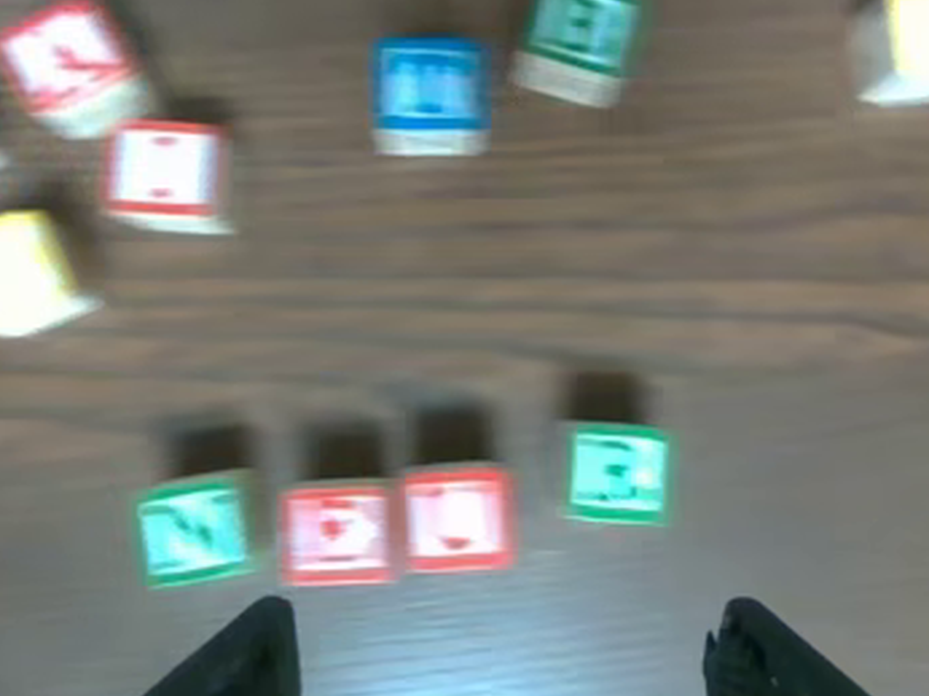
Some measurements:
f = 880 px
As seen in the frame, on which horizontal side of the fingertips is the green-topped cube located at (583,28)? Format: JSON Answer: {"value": "right"}
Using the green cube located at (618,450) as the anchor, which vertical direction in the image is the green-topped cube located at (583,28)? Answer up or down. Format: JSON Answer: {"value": "up"}
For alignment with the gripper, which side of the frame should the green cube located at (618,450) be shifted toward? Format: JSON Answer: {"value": "left"}
